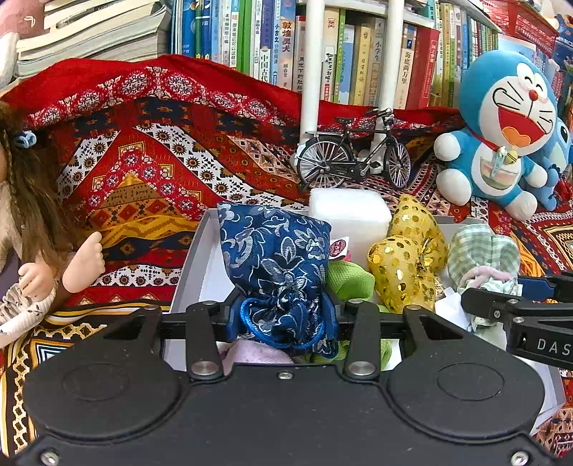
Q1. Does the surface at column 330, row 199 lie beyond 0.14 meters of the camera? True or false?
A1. true

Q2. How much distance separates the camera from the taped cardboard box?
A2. no taped cardboard box in this image

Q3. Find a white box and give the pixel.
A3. column 193, row 265

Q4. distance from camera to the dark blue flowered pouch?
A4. 0.128 meters

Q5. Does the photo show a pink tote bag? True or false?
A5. false

